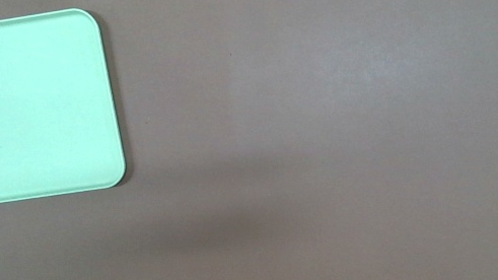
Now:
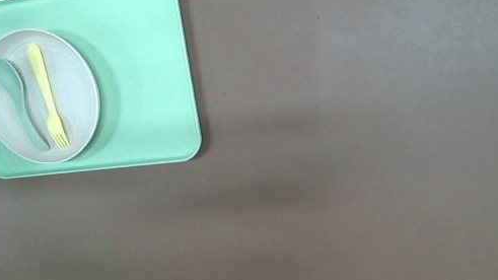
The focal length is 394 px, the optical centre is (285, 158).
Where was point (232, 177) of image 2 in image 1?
[155, 201]
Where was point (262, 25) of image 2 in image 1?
[180, 60]
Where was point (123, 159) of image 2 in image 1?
[44, 189]
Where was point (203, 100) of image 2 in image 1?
[126, 130]
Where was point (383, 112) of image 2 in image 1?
[292, 136]
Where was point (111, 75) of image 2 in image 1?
[33, 107]
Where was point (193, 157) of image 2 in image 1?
[116, 184]
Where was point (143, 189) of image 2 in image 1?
[66, 218]
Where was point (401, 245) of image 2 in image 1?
[315, 257]
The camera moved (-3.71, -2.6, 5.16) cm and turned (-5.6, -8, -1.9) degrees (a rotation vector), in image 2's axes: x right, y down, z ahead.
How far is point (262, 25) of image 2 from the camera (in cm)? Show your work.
Same point in image 1: (180, 60)
Lens distortion: small
Corrected for the turn = (180, 60) rotated by (5.6, 8, 1.9) degrees = (239, 19)
Shift in x = 239 − 262 = -23 px
Pixels from centre = 239 − 285 = -46 px
Depth = (focal length × move right − pixels from centre × move ahead) / shift = (394 × (-3.71) − (-46) × 5.16) / (-23) = (-1461.74 − (-237.36)) / (-23) = -1224.38 / (-23) = 53.2 cm
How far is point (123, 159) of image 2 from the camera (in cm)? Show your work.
Same point in image 1: (44, 189)
Lens distortion: small
Corrected for the turn = (44, 189) rotated by (5.6, 8, 1.9) degrees = (114, 143)
Shift in y = 143 − 159 = -16 px
Pixels from centre = 143 − 158 = -15 px
Depth = (focal length × move down − pixels from centre × move ahead) / shift = (394 × (-2.6) − (-15) × 5.16) / (-16) = (-1024.4 − (-77.4)) / (-16) = -947 / (-16) = 59.2 cm
